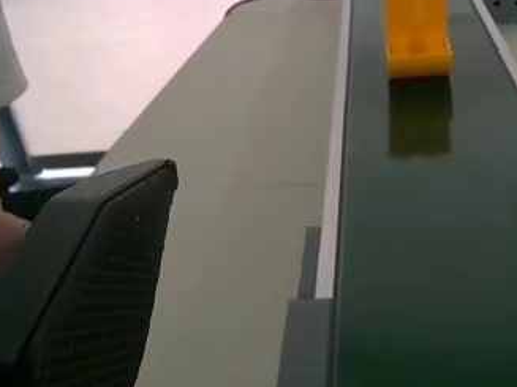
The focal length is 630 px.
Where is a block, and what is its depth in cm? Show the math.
Position in the image: (418, 51)
Opposite edges: (385, 28), (446, 23)
Span in pixels = √((446 − 385)² + (28 − 23)²) = 61 px
Actual span ≈ 3.1 cm
Depth = focal length × actual span / span in pixels = 630 × 3.1 / 61 = 32.0 cm
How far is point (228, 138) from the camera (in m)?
0.436
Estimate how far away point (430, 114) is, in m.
0.281
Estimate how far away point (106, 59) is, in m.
0.987
